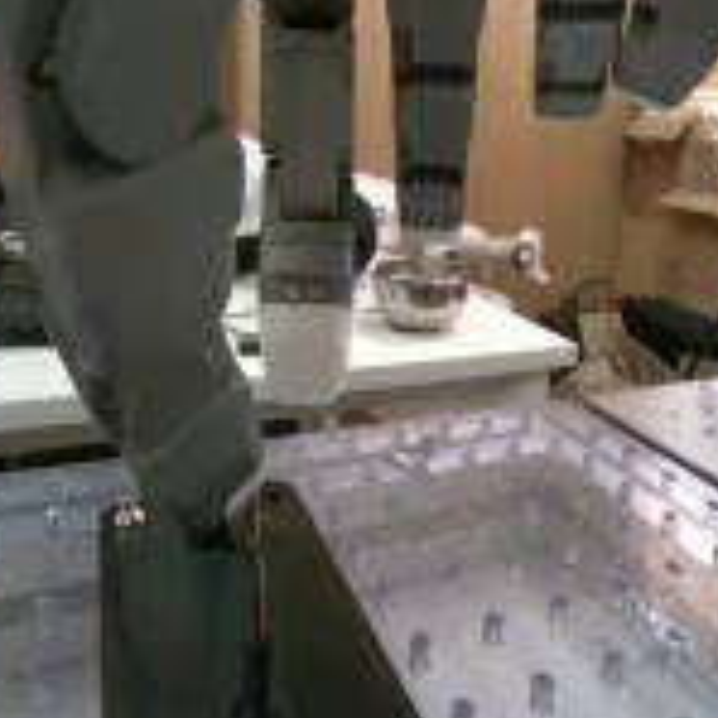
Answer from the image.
Tell me if point (421,286) is beyond 1000 millimeters from the camera.
Answer:
no
How far back is point (489,378) relative to point (416,657), as seen by the camera? Report lengths in mm.
Answer:
518 millimeters
If you stretched a string from point (416,657) straight to point (532,537), how long would it be? Report lengths in mm.
Answer:
78 millimeters
I'd like the distance from the camera to point (585,652). Report lengths in mm.
Answer:
191 millimeters
How far does point (657,161) lie from the point of view of this shot? Report lengths in mm.
Answer:
3070 millimeters
